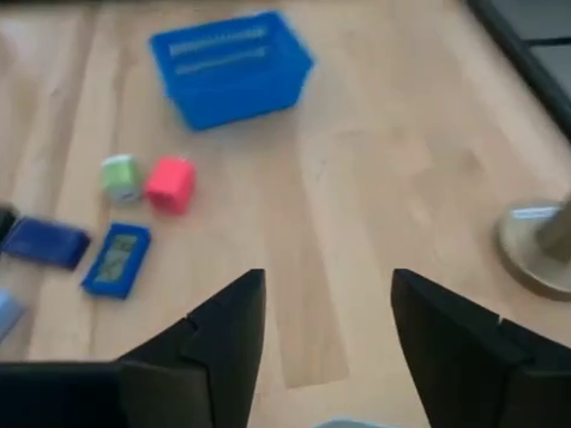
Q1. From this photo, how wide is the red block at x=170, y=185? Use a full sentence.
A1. To fit around the red block at x=170, y=185, the fingers should spread 0.040 m.

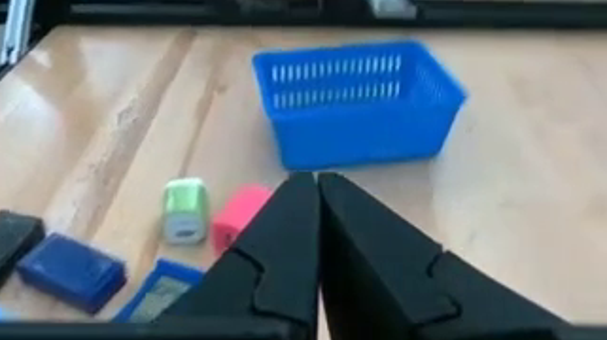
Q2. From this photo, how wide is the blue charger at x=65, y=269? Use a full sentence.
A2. To fit around the blue charger at x=65, y=269, the fingers should spread 0.035 m.

